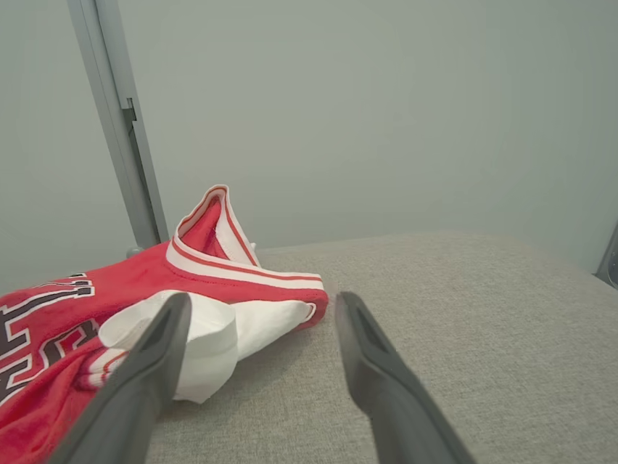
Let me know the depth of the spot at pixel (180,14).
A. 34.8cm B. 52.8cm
B
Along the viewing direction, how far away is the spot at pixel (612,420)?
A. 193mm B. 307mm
A
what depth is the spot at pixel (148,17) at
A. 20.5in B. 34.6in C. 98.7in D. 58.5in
A
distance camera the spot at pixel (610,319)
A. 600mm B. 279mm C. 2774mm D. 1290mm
B
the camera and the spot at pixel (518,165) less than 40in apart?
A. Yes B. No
A
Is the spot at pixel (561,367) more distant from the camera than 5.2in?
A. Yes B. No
A
